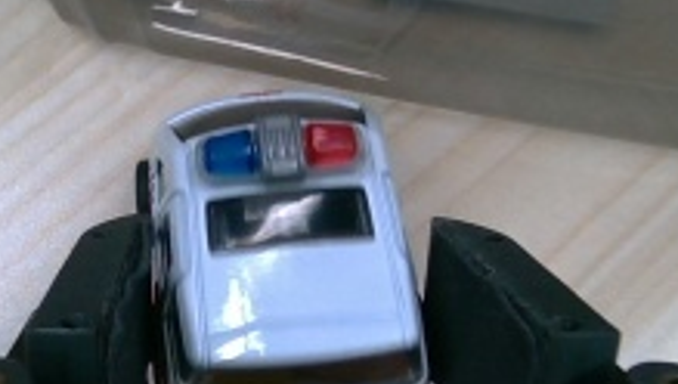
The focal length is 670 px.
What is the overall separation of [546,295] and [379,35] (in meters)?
0.08

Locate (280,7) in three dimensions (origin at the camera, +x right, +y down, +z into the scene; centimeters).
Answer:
(-1.3, -3.9, 14.5)

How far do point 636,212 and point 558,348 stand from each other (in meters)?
0.07

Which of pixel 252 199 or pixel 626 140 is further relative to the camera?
pixel 626 140

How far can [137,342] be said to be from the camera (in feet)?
0.27

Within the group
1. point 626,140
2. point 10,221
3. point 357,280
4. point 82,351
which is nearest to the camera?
point 82,351

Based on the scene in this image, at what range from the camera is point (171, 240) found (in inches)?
3.43

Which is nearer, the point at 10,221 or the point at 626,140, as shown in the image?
the point at 10,221

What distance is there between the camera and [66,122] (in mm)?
131

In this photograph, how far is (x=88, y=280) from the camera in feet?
0.25

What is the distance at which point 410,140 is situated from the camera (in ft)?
0.46

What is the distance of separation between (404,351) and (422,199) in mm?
53

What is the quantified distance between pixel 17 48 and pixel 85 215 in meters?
0.04

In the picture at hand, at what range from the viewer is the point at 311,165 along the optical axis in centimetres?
9.2

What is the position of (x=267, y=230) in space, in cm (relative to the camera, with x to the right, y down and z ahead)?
(-1.0, 0.5, 8.8)

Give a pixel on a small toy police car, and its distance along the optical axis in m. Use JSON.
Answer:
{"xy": [283, 286], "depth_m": 0.085}

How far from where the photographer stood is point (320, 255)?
88mm

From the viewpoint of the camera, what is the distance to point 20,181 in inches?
4.93
